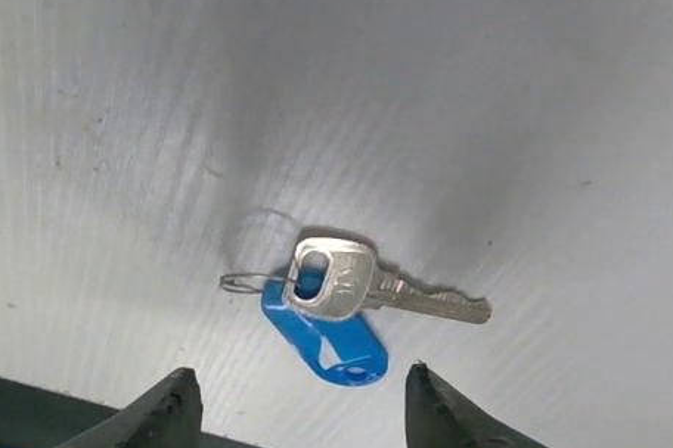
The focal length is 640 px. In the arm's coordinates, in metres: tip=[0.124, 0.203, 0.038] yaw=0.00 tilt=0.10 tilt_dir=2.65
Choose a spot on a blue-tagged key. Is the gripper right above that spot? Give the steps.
Blue-tagged key: pixel (359, 367)
Spot straight below the gripper: (308, 313)
Gap right in the image ≈ 0.015 m
Gap up in the image ≈ -0.023 m
Image right, in the arm's axes = (cos(yaw), sin(yaw)) = (cos(0.00), sin(0.00)) = (1.000, 0.000)
Image up, in the arm's axes = (-sin(yaw), cos(yaw)) = (0.000, 1.000)
Move = gap right × image right + gap up × image up = 0.015 × (1.000, 0.000) + (-0.023) × (0.000, 1.000) = (0.015, -0.023) m
New position = tip + move = (0.124, 0.203) + (0.015, -0.023) = (0.139, 0.180) m
Length of the move = √(0.015² + (-0.023)²) = 0.027 m
Lined up (within 0.02 m)? 0.027 ≥ 0.02, so no
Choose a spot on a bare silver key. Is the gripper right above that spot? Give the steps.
Bare silver key: pixel (359, 286)
Spot straight below the gripper: (308, 313)
Gap right in the image ≈ 0.013 m
Gap up in the image ≈ 0.009 m
Image right, in the arm's axes = (cos(yaw), sin(yaw)) = (cos(0.00), sin(0.00)) = (1.000, 0.000)
Image up, in the arm's axes = (-sin(yaw), cos(yaw)) = (0.000, 1.000)
Move = gap right × image right + gap up × image up = 0.013 × (1.000, 0.000) + 0.009 × (0.000, 1.000) = (0.013, 0.009) m
New position = tip + move = (0.124, 0.203) + (0.013, 0.009) = (0.137, 0.212) m
Length of the move = √(0.013² + 0.009²) = 0.016 m
Lined up (within 0.02 m)? 0.016 < 0.02, so yes
